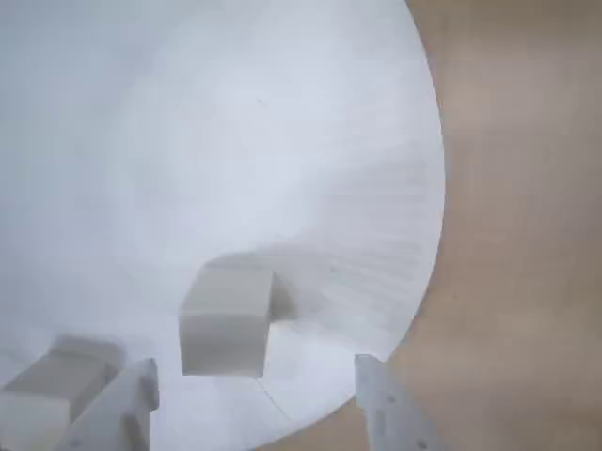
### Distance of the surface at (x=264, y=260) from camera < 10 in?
Yep

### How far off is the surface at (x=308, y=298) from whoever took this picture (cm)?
12.5 cm

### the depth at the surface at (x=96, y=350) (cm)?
13.9 cm

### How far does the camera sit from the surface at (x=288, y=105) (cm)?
9.9 cm

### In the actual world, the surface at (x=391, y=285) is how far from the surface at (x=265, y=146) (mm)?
68 mm

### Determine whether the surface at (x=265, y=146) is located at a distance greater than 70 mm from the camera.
Yep

